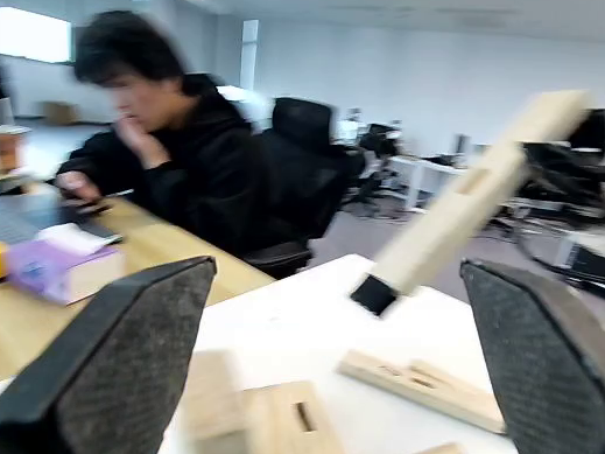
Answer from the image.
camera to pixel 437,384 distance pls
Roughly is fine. Estimated at 18 inches.
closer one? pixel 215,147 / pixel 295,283 That's pixel 295,283.
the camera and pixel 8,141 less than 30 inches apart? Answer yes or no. no
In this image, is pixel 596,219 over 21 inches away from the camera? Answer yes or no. no
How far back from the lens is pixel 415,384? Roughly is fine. Its depth is about 17 inches.
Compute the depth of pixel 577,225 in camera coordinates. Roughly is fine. Roughly 11 inches from the viewpoint.
